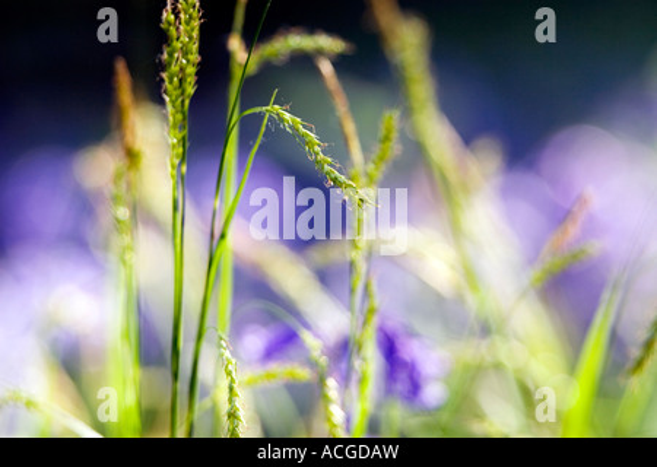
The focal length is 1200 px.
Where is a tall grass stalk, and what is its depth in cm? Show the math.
Location: (126, 257)
Endpoints: (120, 59), (129, 435)
Apparent size = sqrt((129 - 120)^2 + (435 - 59)^2) = 376 px
Actual size: about 17.8 cm
Depth = focal length * actual size / apparent size = 1200 * 17.8 / 376 = 56.8 cm
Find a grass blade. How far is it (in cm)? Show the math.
Location: (593, 362)
Endpoints: (573, 437), (621, 275)
Apparent size = sqrt((621 - 573)^2 + (437 - 275)^2) = 169 px
Actual size: about 8.4 cm
Depth = focal length * actual size / apparent size = 1200 * 8.4 / 169 = 59.6 cm
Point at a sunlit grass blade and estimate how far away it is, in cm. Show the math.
Location: (210, 279)
Endpoints: (187, 434), (275, 92)
Apparent size = sqrt((275 - 187)^2 + (434 - 92)^2) = 353 px
Actual size: about 15.3 cm
Depth = focal length * actual size / apparent size = 1200 * 15.3 / 353 = 52.0 cm
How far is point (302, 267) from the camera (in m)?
0.739
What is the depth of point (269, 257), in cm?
72.3
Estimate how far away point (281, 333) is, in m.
0.679
